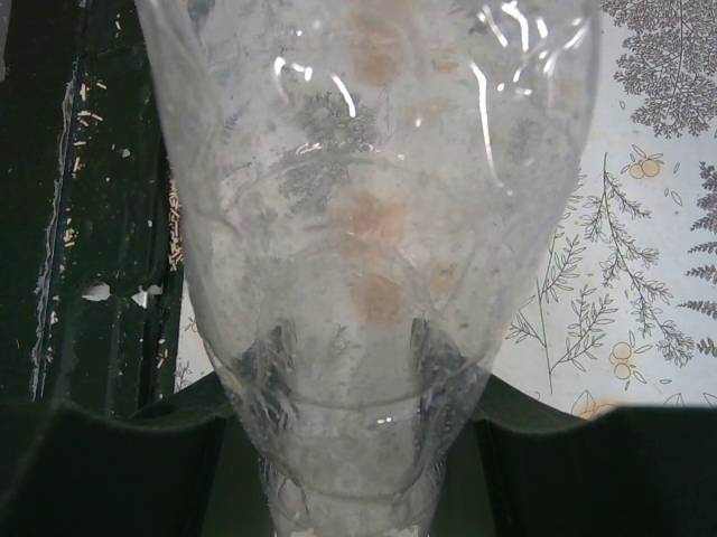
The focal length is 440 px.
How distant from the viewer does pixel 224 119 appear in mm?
269

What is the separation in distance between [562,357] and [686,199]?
4.45 inches

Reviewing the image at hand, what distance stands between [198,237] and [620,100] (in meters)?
0.26

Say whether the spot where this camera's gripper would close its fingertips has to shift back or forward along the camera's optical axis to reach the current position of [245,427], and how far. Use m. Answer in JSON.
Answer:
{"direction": "back", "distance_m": 0.063}

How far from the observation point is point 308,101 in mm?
263

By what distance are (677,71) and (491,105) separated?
110 millimetres

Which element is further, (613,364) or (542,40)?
(542,40)

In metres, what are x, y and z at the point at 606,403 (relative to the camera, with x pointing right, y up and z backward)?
(0.128, -0.067, -0.226)

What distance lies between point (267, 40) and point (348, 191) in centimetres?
11.1

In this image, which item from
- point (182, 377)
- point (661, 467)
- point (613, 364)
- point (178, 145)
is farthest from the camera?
point (178, 145)

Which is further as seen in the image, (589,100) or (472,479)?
(589,100)

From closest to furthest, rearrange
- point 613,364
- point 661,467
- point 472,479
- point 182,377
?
1. point 661,467
2. point 472,479
3. point 613,364
4. point 182,377

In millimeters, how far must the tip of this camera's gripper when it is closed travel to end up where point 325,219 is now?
114

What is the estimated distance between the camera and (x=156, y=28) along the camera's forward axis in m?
0.29

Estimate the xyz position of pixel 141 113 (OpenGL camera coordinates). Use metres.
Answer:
(-0.144, 0.106, -0.290)

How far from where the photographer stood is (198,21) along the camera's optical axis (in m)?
0.28

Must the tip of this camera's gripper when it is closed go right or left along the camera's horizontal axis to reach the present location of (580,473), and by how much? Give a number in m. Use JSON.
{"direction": "right", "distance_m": 0.024}

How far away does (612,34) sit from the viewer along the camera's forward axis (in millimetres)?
263

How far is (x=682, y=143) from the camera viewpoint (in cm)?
24.7

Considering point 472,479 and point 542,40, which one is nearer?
point 472,479

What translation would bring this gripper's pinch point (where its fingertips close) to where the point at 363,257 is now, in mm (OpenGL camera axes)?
(4, 28, -94)

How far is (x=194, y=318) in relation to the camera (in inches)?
10.07

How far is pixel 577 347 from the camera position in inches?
9.16

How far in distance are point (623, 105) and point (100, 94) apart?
1.088 ft

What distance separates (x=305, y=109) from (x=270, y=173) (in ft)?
0.15

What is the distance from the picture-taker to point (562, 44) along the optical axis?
0.869 feet

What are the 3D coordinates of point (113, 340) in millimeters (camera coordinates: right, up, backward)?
(-147, -40, -262)
